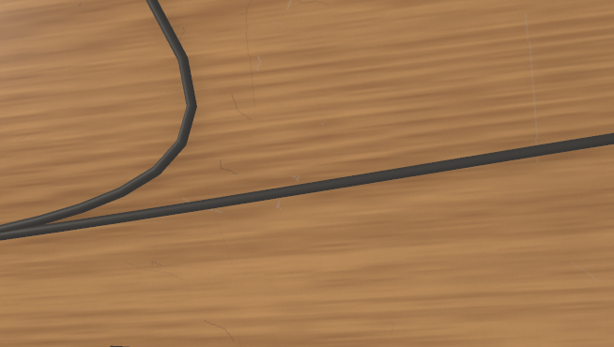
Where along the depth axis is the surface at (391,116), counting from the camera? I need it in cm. Roughly 20.9 cm from the viewpoint.
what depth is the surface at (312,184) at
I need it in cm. 20.9 cm, roughly.
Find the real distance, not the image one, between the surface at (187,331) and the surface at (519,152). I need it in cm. Around 16.8 cm.
